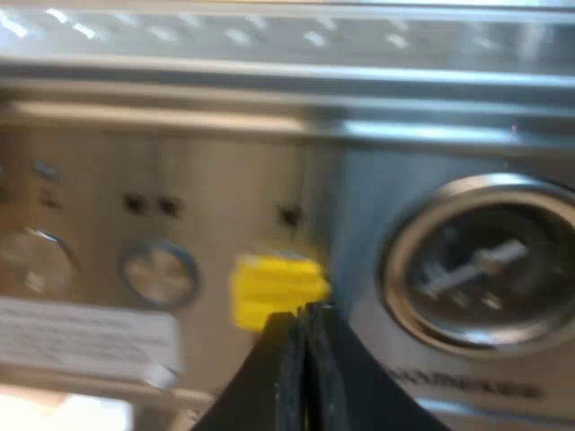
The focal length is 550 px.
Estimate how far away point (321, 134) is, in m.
0.10
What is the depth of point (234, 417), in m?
0.07
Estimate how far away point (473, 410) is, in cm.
13.8
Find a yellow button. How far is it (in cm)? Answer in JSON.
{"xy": [274, 285], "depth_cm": 12.0}
